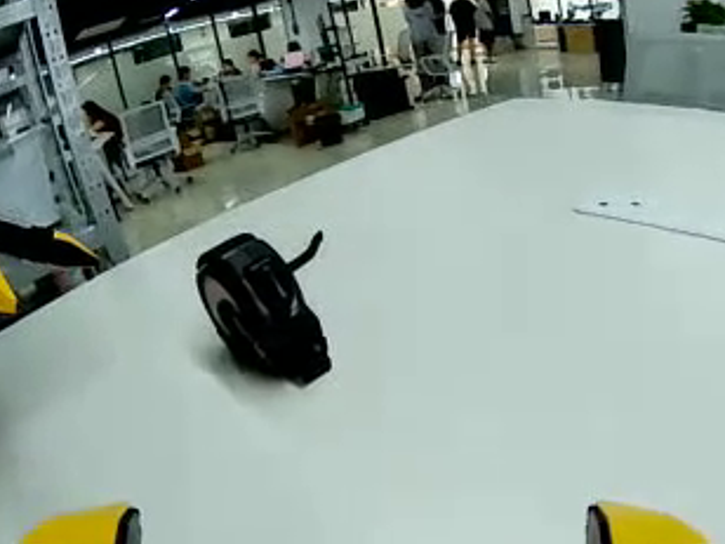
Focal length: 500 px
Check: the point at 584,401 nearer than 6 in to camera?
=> Nope.
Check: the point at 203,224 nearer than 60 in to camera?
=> Yep.
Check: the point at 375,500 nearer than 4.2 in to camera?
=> Nope.
